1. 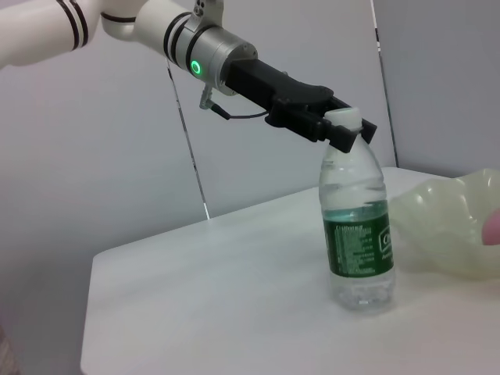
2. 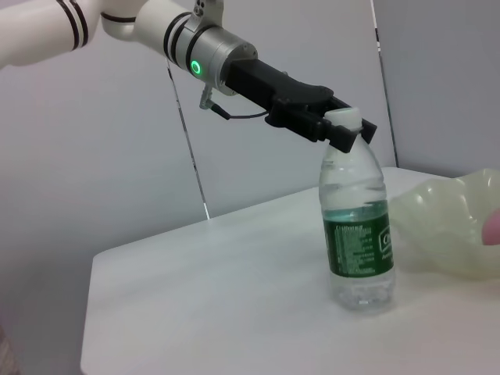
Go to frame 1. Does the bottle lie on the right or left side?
right
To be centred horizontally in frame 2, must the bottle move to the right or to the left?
left
